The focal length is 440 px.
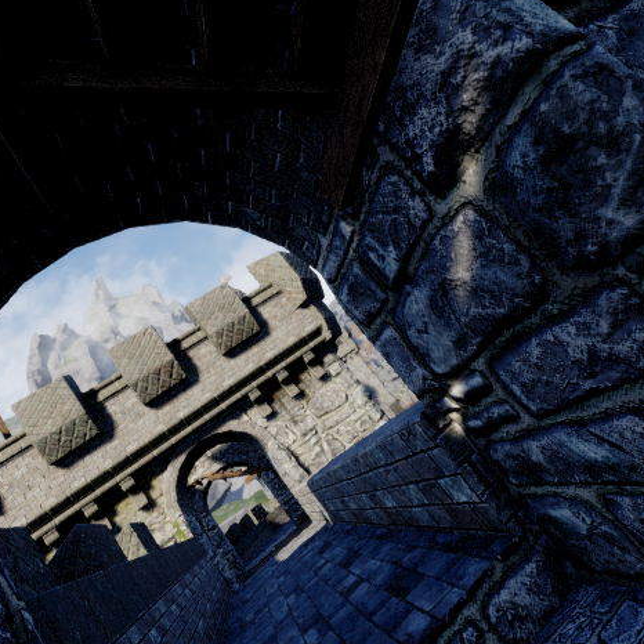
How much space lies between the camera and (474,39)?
1621 millimetres

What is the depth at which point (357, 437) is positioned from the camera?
13086 mm

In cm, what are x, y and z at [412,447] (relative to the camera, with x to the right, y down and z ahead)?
(73, 101, 354)

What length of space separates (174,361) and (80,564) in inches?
259

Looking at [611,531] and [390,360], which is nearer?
[611,531]

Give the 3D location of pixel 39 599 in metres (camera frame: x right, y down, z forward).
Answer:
(-1.81, 1.77, 2.77)

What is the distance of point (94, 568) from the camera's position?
20.0 feet

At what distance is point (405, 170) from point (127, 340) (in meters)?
11.6

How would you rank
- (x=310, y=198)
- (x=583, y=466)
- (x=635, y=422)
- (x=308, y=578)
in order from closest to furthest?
(x=635, y=422), (x=583, y=466), (x=310, y=198), (x=308, y=578)

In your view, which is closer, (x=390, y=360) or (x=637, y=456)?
(x=637, y=456)

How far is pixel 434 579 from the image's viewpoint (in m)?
3.29

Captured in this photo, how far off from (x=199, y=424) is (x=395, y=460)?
9.23m

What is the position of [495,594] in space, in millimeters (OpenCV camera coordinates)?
(1114, 1757, 2783)

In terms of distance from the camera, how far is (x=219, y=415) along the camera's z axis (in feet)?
41.1

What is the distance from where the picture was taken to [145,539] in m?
9.29

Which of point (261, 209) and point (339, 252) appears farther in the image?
point (261, 209)

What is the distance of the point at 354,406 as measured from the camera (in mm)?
13458

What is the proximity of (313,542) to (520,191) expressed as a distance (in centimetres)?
895

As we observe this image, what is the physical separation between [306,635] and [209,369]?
30.1 ft

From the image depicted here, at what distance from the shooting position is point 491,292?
2.18 meters

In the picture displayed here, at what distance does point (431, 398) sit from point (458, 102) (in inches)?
81.4

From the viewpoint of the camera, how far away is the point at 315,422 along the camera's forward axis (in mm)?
13081

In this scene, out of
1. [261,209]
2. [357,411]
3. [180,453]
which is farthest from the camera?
[357,411]
